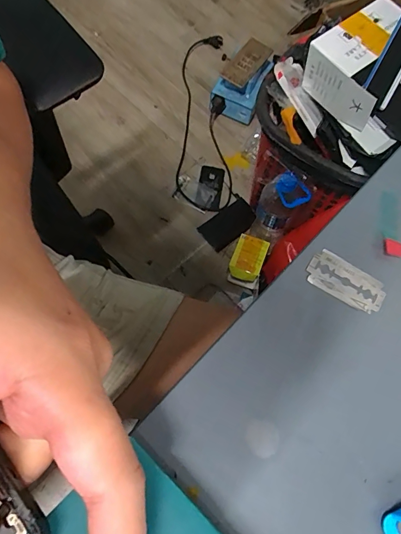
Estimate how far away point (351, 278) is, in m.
0.19
